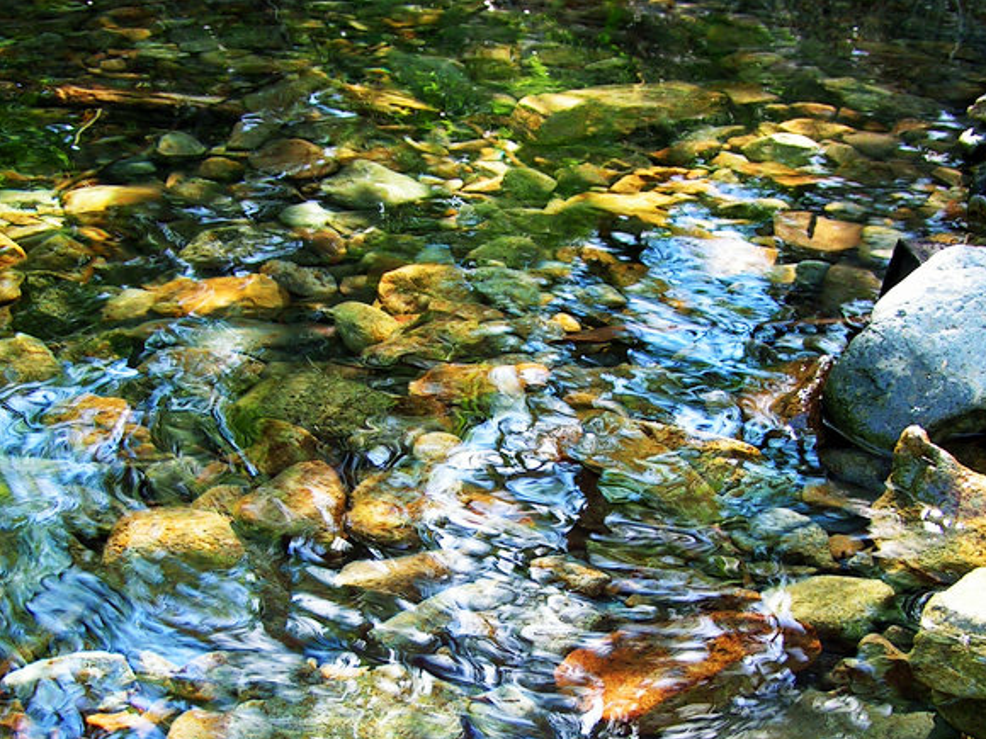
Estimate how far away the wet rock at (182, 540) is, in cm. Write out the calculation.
Opposite edges: (108, 539), (244, 547)
True size ≈ 24.0 cm
Size in the image = √((244 - 108)² + (547 - 539)²) = 136 px
Focal length ≈ 1200 px
Distance = focal length × true size / size in the image = 1200 × 24.0 / 136 = 211.8 cm
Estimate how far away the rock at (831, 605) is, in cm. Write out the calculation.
Opposite edges: (782, 607), (894, 608)
True size ≈ 19.2 cm
Size in the image = √((894 - 782)² + (608 - 607)²) = 112 px
Distance = focal length × true size / size in the image = 1200 × 19.2 / 112 = 205.7 cm
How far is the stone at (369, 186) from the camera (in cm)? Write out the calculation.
Opposite edges: (326, 178), (427, 198)
True size ≈ 29.6 cm
Size in the image = √((427 - 326)² + (198 - 178)²) = 103 px
Distance = focal length × true size / size in the image = 1200 × 29.6 / 103 = 344.9 cm
